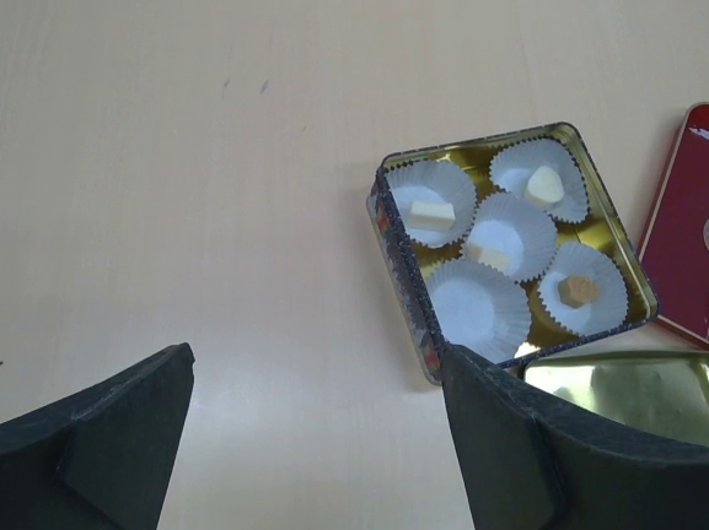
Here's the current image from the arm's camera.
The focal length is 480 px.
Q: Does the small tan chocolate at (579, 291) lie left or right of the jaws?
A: Right.
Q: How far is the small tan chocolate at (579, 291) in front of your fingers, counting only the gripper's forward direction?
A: About 16.0 centimeters.
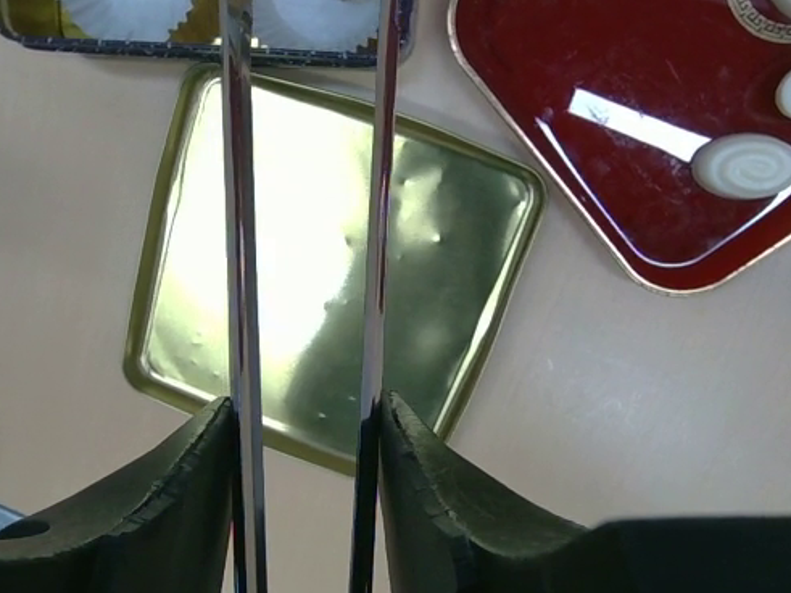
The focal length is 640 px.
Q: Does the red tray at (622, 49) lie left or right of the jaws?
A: Right.
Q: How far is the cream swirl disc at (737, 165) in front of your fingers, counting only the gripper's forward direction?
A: About 13.0 centimeters.
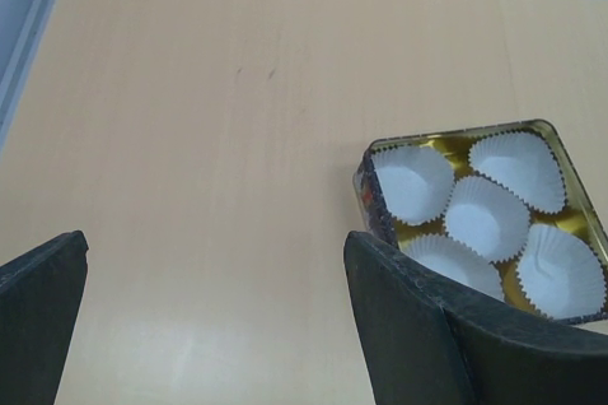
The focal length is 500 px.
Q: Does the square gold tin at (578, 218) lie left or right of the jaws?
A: Right.
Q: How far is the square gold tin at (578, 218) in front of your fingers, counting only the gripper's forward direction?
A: About 15.5 centimeters.
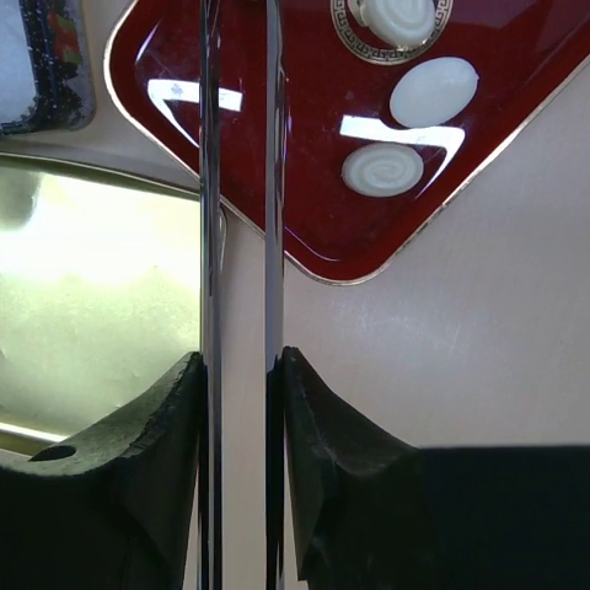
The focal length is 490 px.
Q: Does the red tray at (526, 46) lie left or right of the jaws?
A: Right.
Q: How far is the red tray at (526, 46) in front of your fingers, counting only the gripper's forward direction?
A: About 14.8 centimeters.
